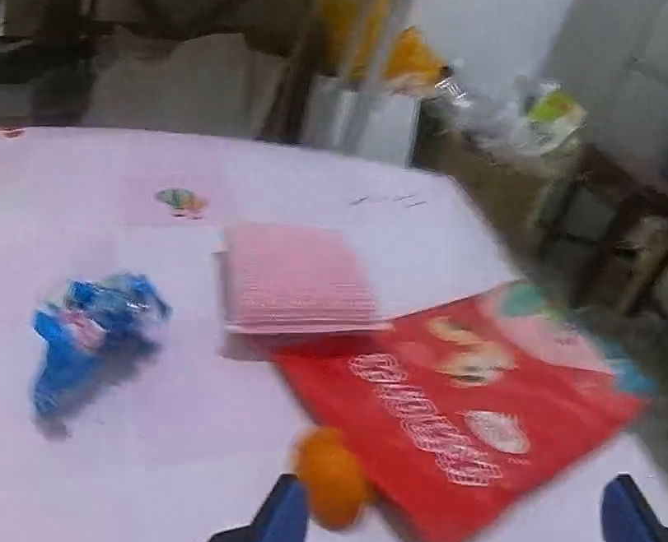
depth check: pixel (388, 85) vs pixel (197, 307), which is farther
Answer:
pixel (388, 85)
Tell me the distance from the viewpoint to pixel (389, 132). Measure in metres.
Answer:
approx. 1.70 m
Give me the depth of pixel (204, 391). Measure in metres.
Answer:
approx. 0.24 m
